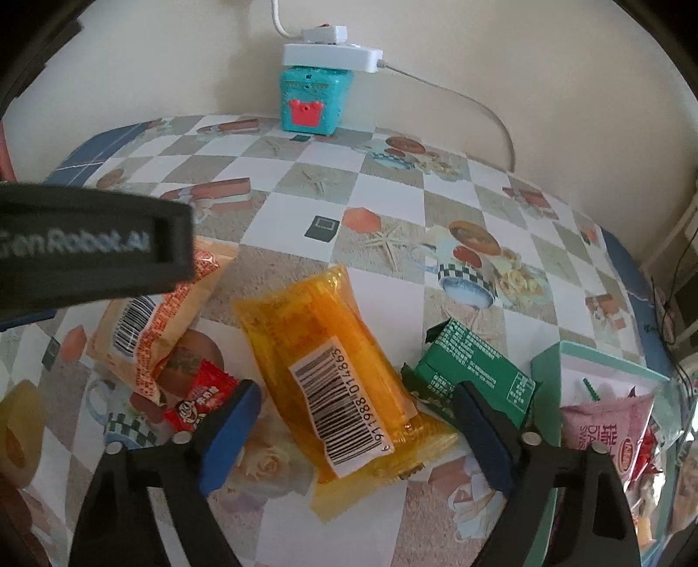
Q: Distance from camera to the spot at column 420, row 146: does it exceed 0.5 meters? Yes or no?
A: No.
Q: Quick one: depth of the spot at column 386, row 294 (meters)? Leave out the unit.
A: 0.169
Q: how far away is the spot at column 241, row 394 from the camera in this shot
Measure in meters. Leave out the unit.
A: 0.093
Q: The spot at column 343, row 78 or the spot at column 300, row 242, farther from camera?
A: spot at column 343, row 78
